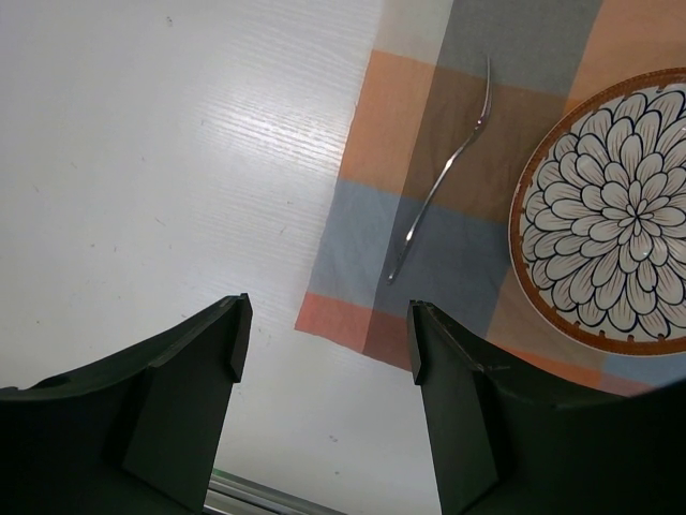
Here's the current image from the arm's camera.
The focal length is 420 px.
[request] What lateral correction lines the TCP up with the cloth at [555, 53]?
[A] 160 mm right [B] 160 mm left
[reply] A
[request] Estimate the left/right move needed to align the gripper with the plate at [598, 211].
[A] 204 mm left [B] 204 mm right
[reply] B
[request] Tell me how much farther the gripper must advance to line up with the plate.
[A] 157 mm [B] 624 mm [C] 248 mm [D] 394 mm
[reply] A
[request] Distance the end effector must still advance to draw even with the cloth?
[A] 131 mm [B] 230 mm [C] 75 mm [D] 43 mm
[reply] B
